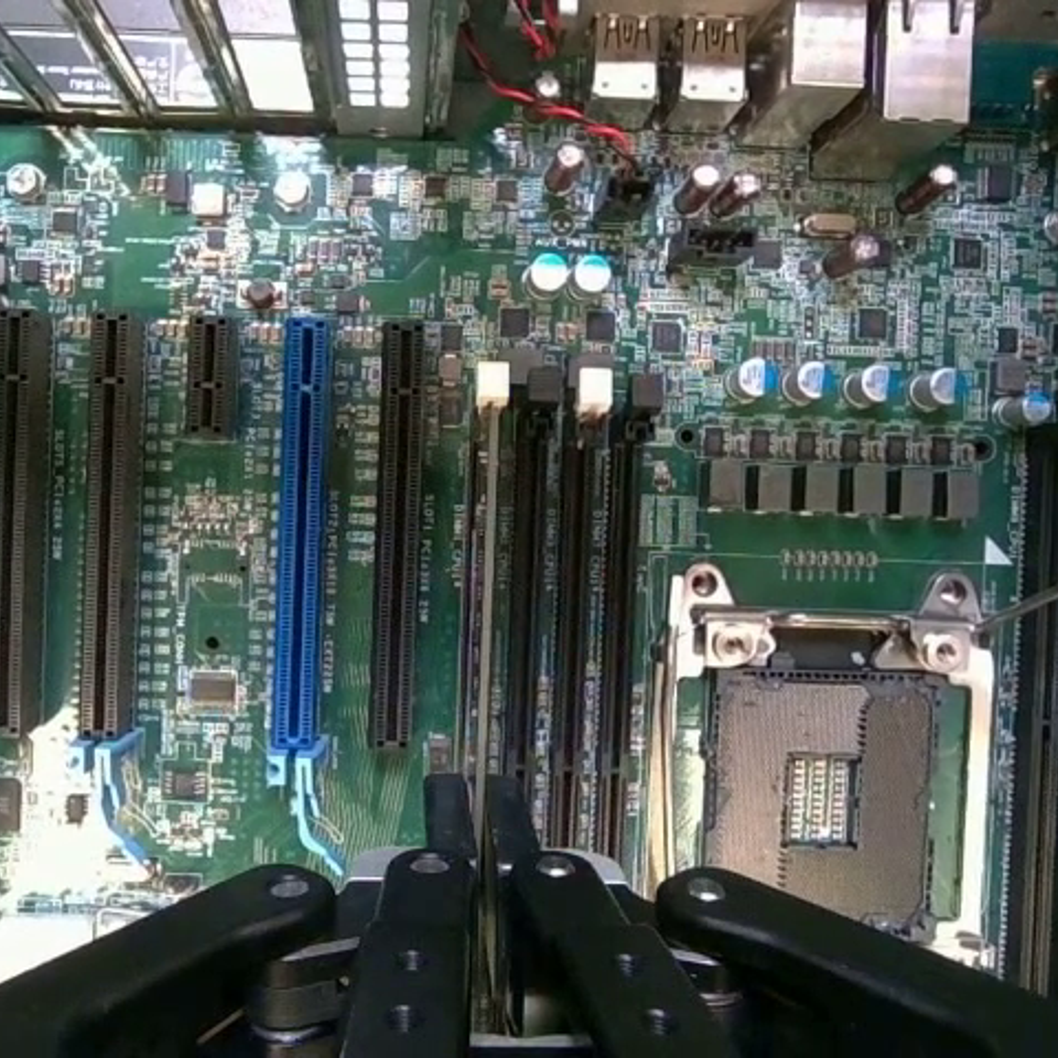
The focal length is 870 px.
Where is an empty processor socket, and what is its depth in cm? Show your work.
Location: (832, 761)
Endpoints: (708, 788), (926, 800)
Apparent size = sqrt((926 - 708)^2 + (800 - 788)^2) = 218 px
Actual size ≈ 4.9 cm
Distance = focal length * actual size / apparent size = 870 * 4.9 / 218 = 19.6 cm
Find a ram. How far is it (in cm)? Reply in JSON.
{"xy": [474, 640], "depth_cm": 19.1}
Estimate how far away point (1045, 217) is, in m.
0.191
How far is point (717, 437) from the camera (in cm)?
19.1
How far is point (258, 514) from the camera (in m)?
0.191
